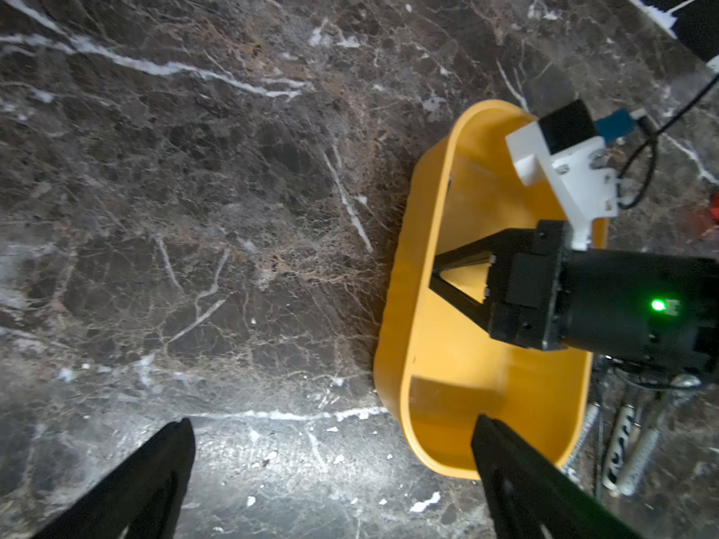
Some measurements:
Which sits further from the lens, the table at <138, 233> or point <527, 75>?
point <527, 75>
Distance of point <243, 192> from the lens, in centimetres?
21.5 cm
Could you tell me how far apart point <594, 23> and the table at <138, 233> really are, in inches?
20.7 in
